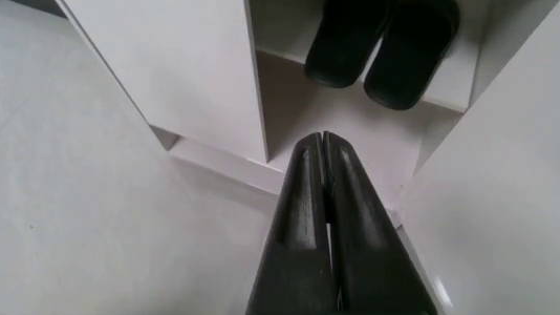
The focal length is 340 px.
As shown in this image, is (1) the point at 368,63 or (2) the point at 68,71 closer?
(1) the point at 368,63

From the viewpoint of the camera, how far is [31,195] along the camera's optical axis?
86.8cm

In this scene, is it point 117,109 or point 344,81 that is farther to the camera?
point 117,109

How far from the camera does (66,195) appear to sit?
86.1cm

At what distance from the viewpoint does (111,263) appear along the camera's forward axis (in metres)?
0.784

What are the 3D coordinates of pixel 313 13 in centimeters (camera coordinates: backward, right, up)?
(-56.2, 5.4, 23.6)

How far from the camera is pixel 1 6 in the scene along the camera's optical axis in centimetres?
110.7

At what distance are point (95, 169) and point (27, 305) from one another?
12.78 inches

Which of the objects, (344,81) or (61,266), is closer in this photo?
(344,81)

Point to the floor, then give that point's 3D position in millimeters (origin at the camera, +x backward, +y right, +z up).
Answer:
[89,216], at (-833, -450, -141)

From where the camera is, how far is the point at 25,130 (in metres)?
0.960

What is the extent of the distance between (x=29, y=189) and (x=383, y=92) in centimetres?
87.7

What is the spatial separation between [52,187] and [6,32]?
58.3 cm

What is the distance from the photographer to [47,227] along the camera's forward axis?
32.66 inches

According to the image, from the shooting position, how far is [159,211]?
827mm

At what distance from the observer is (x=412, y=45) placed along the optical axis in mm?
489

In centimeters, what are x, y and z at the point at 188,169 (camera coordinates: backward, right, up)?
(-85.7, -22.5, -2.9)

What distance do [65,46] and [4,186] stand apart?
1.466ft
